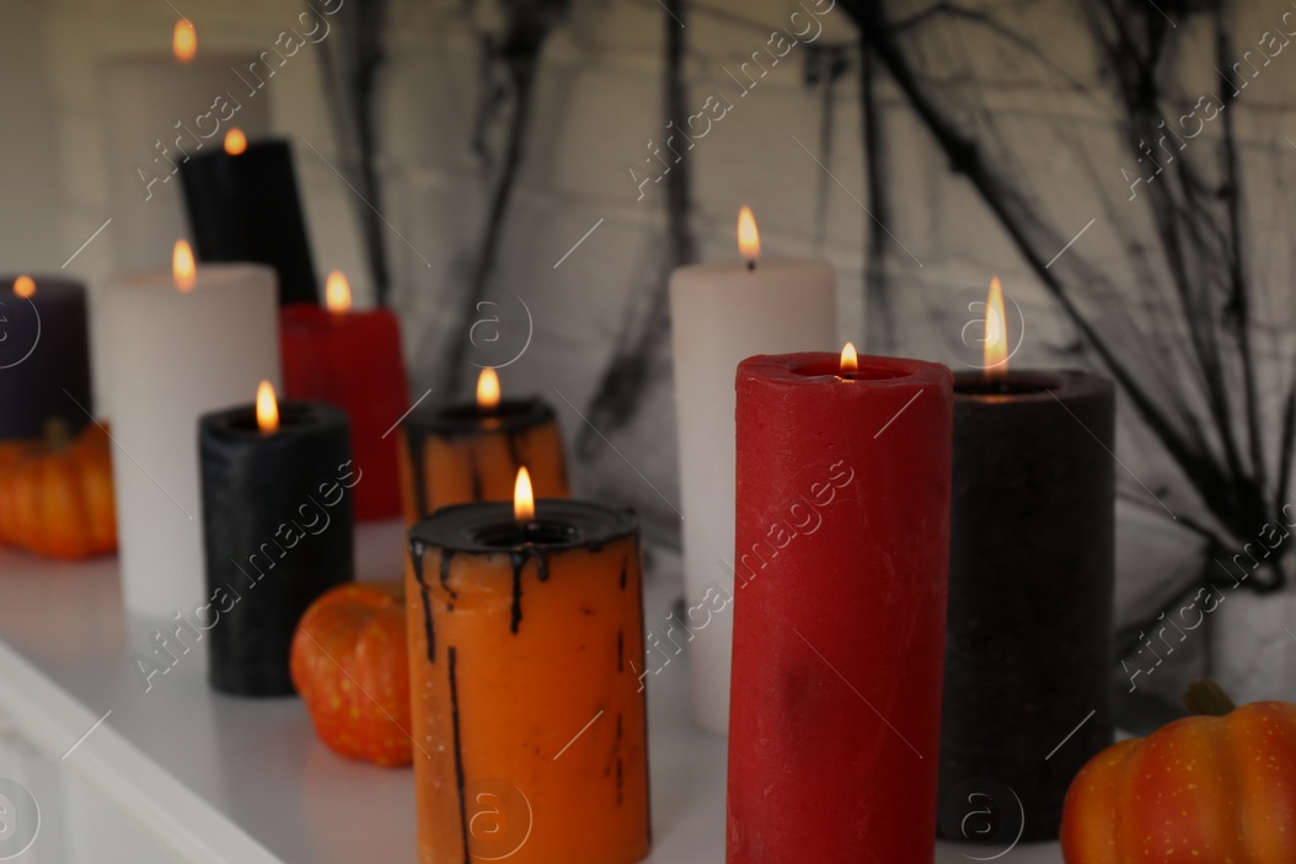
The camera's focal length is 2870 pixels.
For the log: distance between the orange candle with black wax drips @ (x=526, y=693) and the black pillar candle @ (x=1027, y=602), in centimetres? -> 17.5
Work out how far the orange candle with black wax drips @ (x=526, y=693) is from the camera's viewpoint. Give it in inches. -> 38.7
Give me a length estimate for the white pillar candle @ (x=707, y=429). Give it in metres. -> 0.194
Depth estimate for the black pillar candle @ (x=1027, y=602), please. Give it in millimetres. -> 991
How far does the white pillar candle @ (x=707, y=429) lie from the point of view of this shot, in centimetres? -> 108.9
